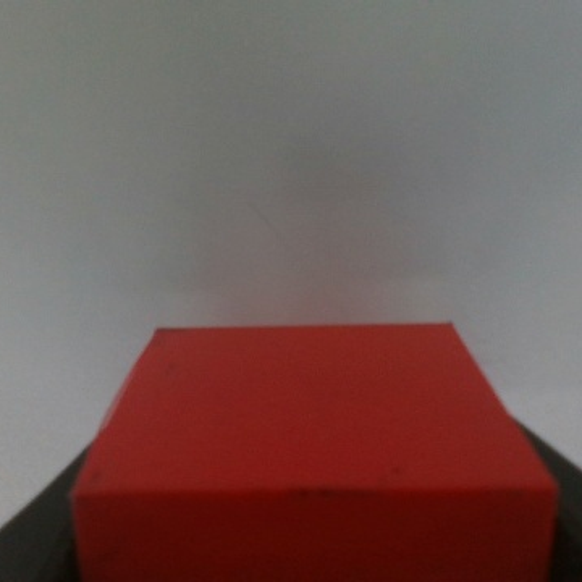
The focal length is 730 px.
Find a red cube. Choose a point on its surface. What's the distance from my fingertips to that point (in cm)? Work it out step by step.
Where the fingertips would meet: pixel (304, 470), depth ≈ 11.9 cm
Red cube: pixel (312, 456), depth ≈ 8.4 cm
Ahead = object depth - fingertip depth = 8.4 - 11.9 = -3.5 cm
Right of the fingertips ≈ 0.0 cm
Down from the fingertips ≈ -1.0 cm
Straight-line distance = √(ahead² + right² + down²) = √((-3.5)² + 0.0² + (-1.0)²) = 3.6 cm
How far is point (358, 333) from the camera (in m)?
0.13
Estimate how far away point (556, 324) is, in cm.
14.5
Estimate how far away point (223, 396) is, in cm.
10.1
